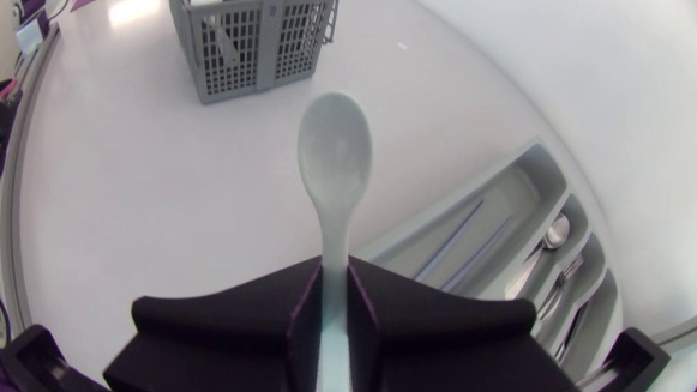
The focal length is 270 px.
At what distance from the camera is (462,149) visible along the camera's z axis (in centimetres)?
32.9

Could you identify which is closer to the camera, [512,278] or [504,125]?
[512,278]

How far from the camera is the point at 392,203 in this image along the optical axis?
0.258m

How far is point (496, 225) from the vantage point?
28.1 centimetres

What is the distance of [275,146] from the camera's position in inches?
9.93

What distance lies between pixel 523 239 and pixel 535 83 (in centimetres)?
45.7

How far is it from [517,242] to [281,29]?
0.317m

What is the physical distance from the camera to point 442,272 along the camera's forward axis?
236 mm

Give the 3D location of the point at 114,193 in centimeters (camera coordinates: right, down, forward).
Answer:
(-21.2, -0.1, 18.1)

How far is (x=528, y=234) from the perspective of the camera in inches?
9.46

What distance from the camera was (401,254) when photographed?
23.3 cm

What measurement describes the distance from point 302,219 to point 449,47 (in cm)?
49.4

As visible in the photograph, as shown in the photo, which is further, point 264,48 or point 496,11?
point 496,11

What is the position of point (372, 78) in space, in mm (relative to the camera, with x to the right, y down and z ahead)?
(34, -160, 346)

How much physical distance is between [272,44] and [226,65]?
0.164 ft

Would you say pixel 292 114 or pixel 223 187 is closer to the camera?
pixel 223 187

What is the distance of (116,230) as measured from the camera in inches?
6.67

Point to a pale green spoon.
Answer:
(334, 145)
